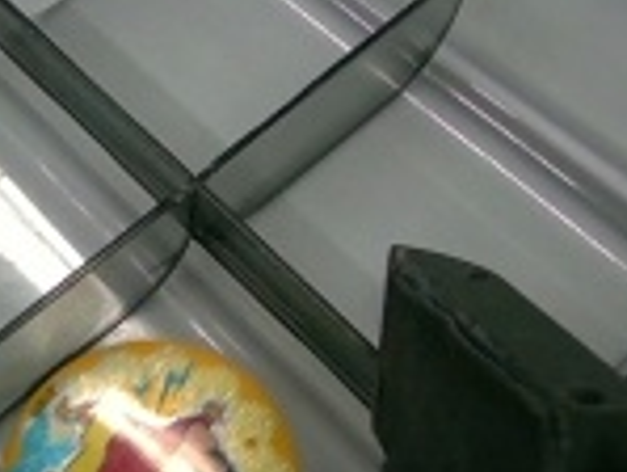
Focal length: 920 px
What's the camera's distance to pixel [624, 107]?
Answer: 153 mm
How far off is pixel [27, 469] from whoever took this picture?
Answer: 118 mm
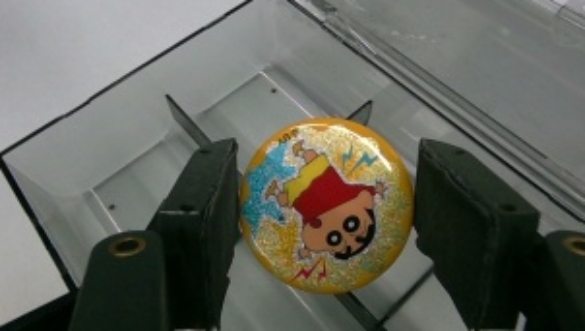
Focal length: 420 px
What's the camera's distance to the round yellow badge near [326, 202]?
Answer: 90 mm
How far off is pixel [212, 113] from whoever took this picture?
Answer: 194 mm
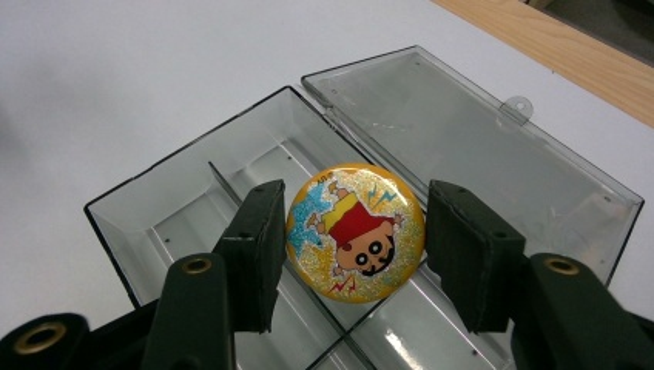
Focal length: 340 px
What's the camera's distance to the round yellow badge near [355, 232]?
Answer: 89 mm
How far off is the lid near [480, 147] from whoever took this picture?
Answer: 218 mm
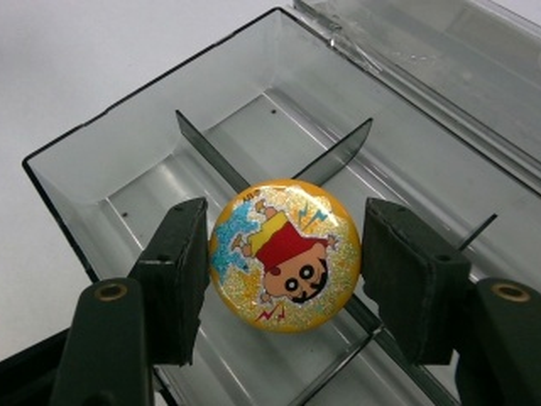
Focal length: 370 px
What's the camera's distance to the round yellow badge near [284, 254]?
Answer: 89 mm
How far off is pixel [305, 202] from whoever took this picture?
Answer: 93 mm
